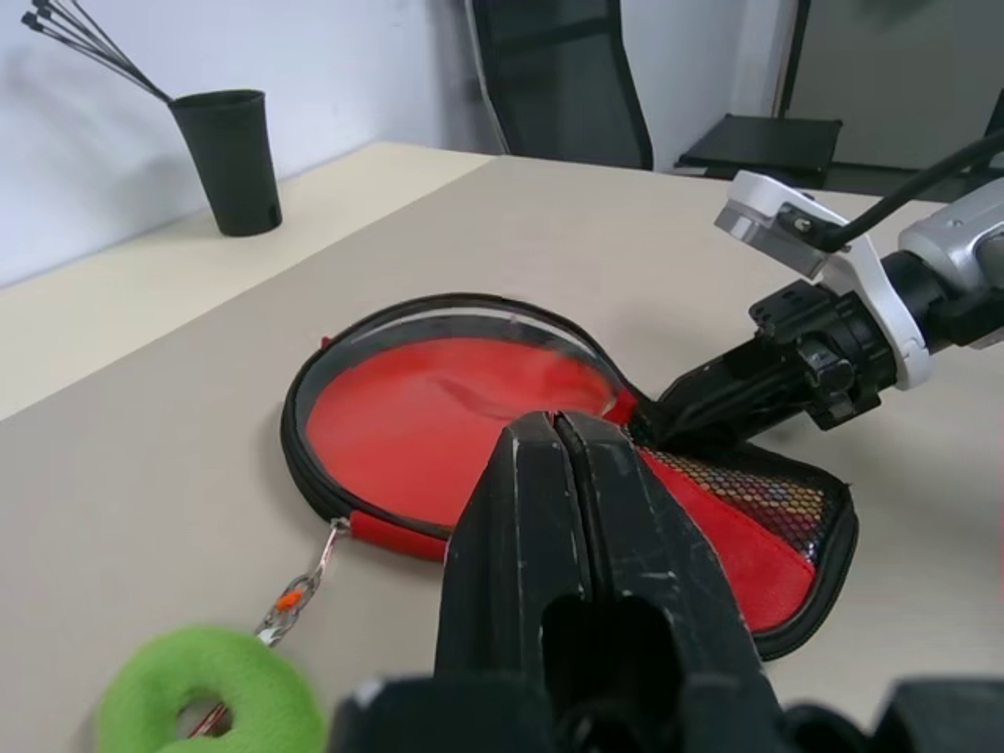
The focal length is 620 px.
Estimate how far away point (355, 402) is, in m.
0.34
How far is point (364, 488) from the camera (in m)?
0.29
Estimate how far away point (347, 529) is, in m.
0.27
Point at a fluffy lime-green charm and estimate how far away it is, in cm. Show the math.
Location: (190, 665)
Edge pixels: (107, 689), (309, 689)
Apparent span = 309 − 107 = 202 px
Physical span ≈ 7.0 cm
Depth = focal length × physical span / apparent span = 620 × 7.0 / 202 = 21.5 cm
